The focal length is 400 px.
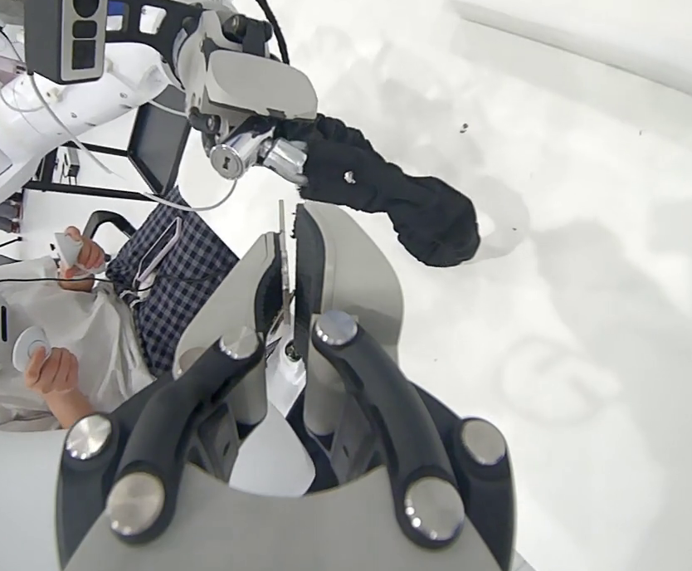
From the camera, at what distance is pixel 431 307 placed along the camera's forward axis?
0.411 meters

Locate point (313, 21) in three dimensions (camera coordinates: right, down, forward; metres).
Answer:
(-0.043, -0.341, 0.476)

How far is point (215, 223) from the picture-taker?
62.5cm

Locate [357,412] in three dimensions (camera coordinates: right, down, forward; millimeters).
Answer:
(1, 24, 81)

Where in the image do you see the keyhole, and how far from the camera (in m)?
[227,160], 0.173 m

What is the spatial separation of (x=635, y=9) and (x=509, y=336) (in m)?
0.264

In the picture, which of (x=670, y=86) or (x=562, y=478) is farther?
(x=562, y=478)

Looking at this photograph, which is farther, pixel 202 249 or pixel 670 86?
pixel 202 249

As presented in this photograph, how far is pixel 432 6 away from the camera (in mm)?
378

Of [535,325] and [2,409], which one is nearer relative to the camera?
[535,325]

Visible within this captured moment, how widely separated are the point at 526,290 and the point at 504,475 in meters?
0.312

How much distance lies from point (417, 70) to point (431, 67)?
1.5 centimetres

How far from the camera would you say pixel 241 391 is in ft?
0.274

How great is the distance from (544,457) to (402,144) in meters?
0.312

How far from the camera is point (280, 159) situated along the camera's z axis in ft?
0.612

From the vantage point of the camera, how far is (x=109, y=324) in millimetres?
780

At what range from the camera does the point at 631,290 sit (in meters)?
0.312

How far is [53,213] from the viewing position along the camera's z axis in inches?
109.48
